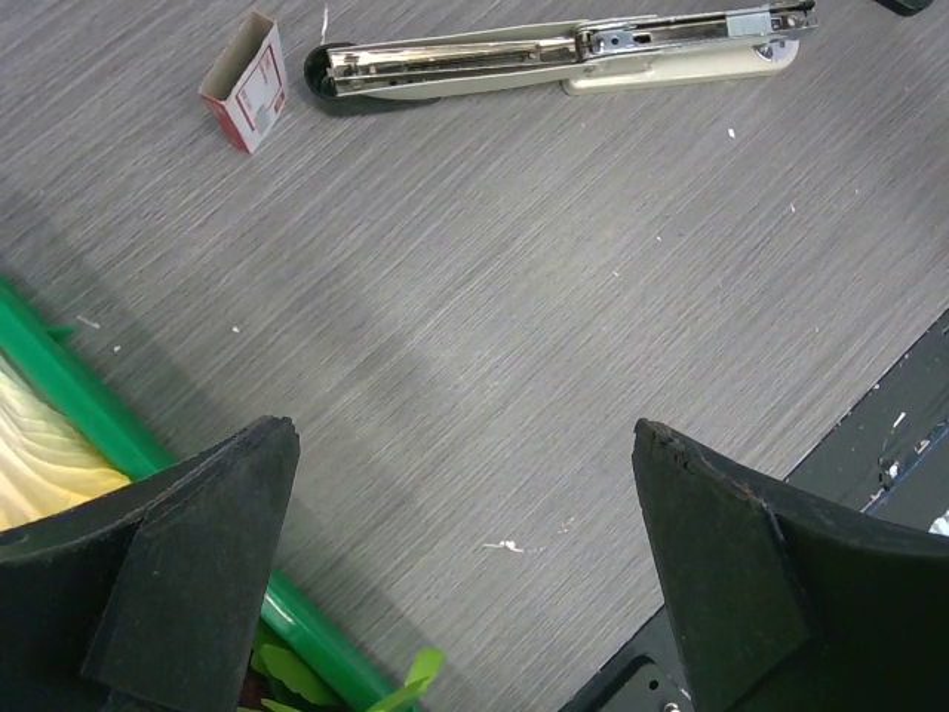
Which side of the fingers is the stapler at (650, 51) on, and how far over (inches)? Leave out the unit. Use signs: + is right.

+4

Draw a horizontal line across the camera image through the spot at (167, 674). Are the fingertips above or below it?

above

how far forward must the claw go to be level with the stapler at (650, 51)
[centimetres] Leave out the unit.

24

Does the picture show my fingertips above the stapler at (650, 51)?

no

